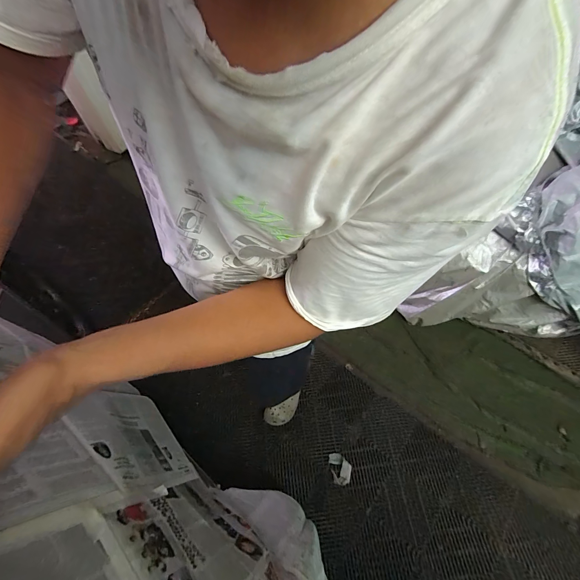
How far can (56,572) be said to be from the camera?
270 millimetres

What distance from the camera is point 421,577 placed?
97.2 centimetres

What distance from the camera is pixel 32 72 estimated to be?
243 millimetres

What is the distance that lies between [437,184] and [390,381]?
4.567ft

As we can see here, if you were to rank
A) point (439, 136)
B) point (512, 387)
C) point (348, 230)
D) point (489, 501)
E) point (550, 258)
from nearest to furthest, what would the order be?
point (439, 136), point (348, 230), point (550, 258), point (489, 501), point (512, 387)

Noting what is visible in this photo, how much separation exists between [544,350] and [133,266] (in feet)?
7.921

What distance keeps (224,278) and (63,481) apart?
1.095 feet

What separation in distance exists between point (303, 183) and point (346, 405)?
4.237 feet

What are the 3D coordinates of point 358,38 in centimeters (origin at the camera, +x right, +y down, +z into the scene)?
(3.5, -12.7, 14.4)

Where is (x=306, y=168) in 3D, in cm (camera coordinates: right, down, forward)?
(1.1, -8.0, 18.8)

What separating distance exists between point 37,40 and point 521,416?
1.770 metres

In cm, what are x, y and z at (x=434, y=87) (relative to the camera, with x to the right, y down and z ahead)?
(7.5, -10.5, 14.8)

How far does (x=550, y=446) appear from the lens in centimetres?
117.0

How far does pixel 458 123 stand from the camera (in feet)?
0.483

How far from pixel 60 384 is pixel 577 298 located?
59.74 inches

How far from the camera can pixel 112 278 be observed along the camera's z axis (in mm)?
1812

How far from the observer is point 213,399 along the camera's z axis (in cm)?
133.3

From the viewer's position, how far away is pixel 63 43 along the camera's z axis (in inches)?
9.06

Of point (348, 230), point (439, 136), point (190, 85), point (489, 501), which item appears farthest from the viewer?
point (489, 501)

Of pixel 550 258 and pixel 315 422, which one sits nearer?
pixel 550 258

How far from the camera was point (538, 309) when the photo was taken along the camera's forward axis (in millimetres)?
1151

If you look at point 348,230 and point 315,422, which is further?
point 315,422

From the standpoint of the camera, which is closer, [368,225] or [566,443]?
[368,225]
